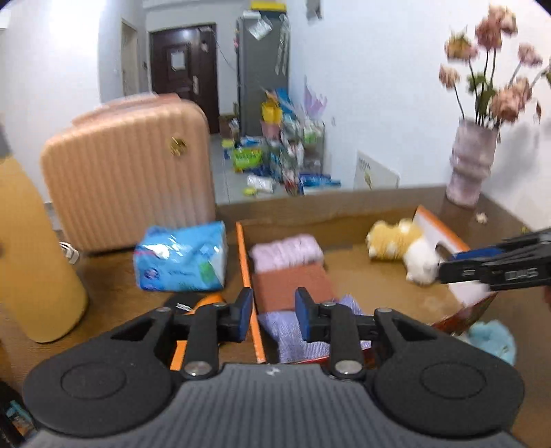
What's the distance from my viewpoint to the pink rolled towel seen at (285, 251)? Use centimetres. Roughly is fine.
36 cm
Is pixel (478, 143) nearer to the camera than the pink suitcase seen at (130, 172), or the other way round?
the pink suitcase seen at (130, 172)
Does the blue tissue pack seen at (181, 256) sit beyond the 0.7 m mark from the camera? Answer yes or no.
no
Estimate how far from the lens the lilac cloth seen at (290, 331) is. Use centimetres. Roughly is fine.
24 cm
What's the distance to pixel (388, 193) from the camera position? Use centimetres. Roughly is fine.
62 cm
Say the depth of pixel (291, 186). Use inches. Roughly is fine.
85 in
